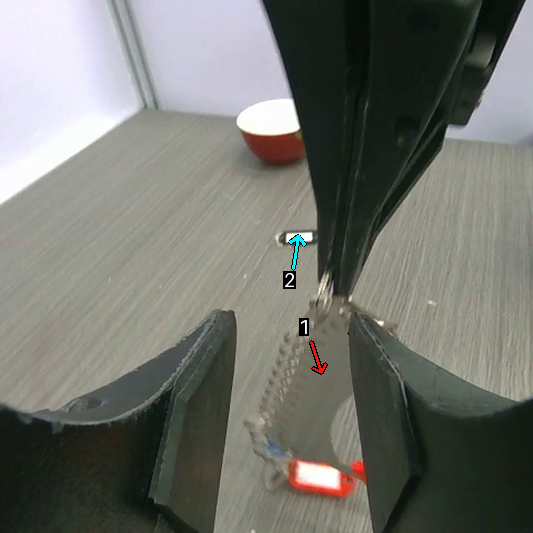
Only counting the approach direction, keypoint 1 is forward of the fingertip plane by 1 cm.
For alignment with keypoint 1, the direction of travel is right.
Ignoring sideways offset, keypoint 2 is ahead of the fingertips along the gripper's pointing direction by 27 cm.
